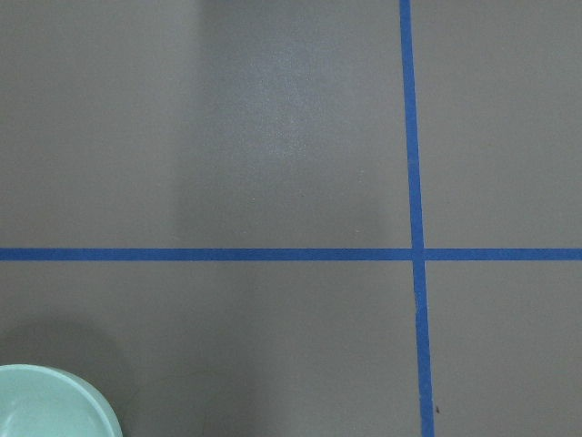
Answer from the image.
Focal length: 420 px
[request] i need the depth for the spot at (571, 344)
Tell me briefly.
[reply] The depth at the spot at (571, 344) is 33.7 cm.
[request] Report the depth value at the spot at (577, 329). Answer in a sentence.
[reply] The range from the camera to the spot at (577, 329) is 34.0 cm.
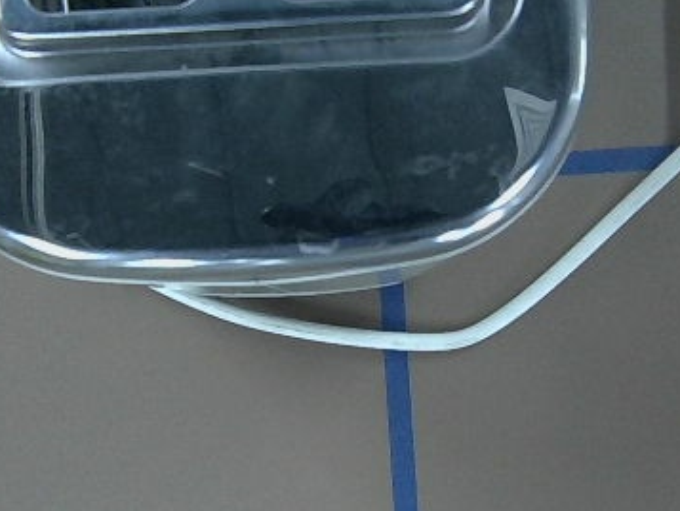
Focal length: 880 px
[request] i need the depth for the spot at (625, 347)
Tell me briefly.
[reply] The depth at the spot at (625, 347) is 36.8 cm.
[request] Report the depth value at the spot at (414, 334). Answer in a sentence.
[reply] The range from the camera to the spot at (414, 334) is 36.5 cm.
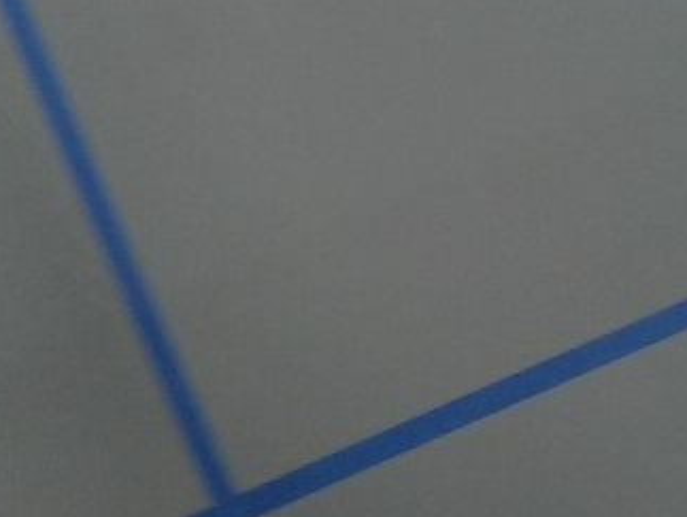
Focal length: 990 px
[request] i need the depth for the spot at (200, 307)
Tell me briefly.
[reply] The depth at the spot at (200, 307) is 37.6 cm.
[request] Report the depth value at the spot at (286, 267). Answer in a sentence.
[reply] The range from the camera to the spot at (286, 267) is 37.4 cm.
